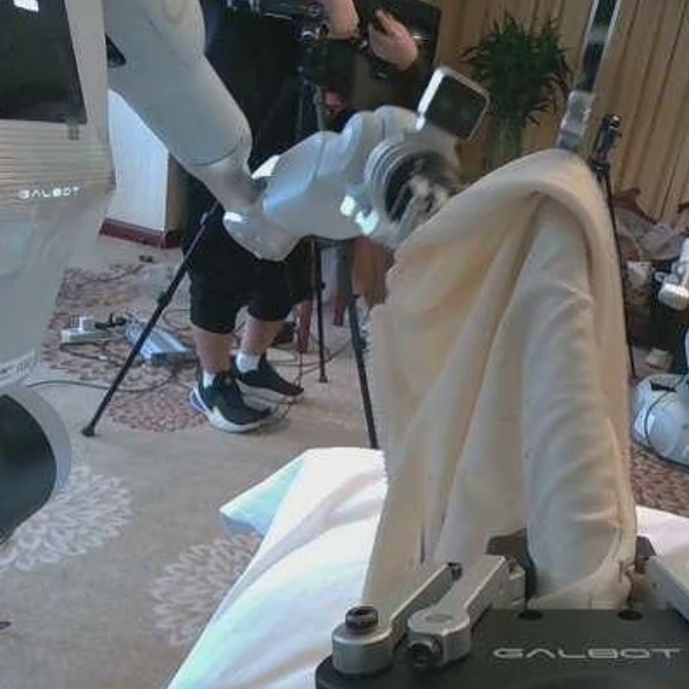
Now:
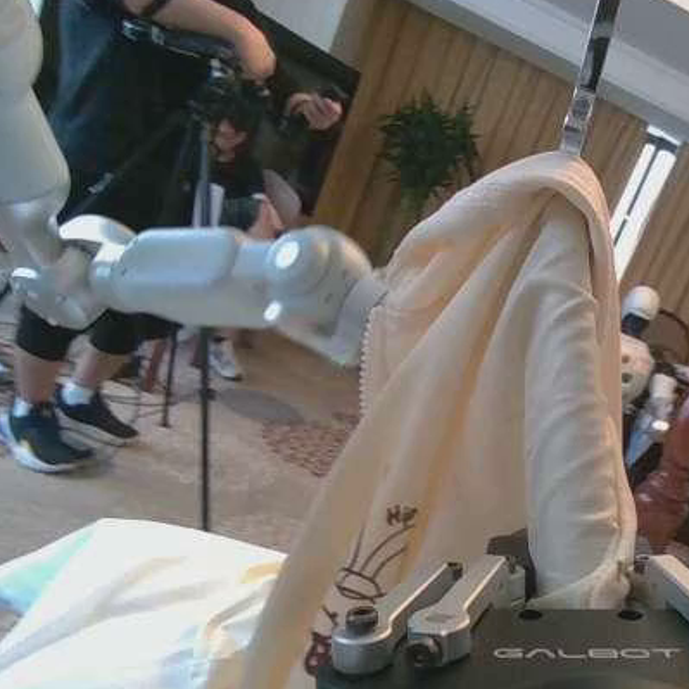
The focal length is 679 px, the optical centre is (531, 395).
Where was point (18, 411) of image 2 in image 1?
[205, 383]
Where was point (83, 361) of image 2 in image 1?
[246, 333]
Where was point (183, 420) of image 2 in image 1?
[337, 374]
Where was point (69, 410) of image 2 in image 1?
[244, 377]
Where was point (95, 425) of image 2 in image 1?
[267, 387]
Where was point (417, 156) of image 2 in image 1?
[507, 83]
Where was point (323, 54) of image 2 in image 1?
out of view
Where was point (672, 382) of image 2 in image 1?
out of view
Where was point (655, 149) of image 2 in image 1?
out of view
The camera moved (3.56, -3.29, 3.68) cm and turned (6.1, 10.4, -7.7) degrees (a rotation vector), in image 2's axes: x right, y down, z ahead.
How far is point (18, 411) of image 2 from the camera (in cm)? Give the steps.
Same point in image 1: (205, 383)
Lens distortion: too large to triangulate
Depth by eye ≈ 184.9 cm
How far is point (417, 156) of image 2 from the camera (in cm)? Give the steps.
Same point in image 1: (507, 83)
Lens distortion: small
Without the rotation = (507, 83) rotated by (-6.1, -10.4, 7.7) degrees = (422, 154)
Disparity in x = 422 − 417 = 5 px, too small to triangulate
Depth by eye ≈ 431.9 cm
